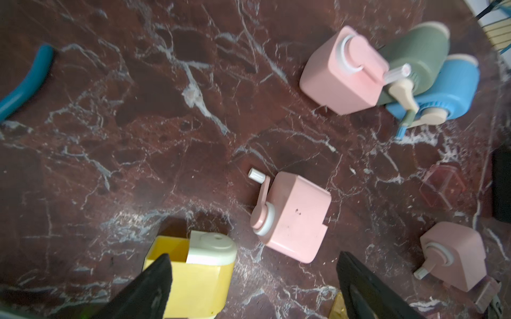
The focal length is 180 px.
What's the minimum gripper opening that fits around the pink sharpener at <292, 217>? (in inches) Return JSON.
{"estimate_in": 3.2}
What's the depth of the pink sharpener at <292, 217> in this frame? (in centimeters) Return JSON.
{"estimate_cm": 18.5}
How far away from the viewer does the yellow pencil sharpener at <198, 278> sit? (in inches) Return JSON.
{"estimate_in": 6.5}
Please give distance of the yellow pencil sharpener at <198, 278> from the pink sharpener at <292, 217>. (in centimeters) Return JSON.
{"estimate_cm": 10.4}
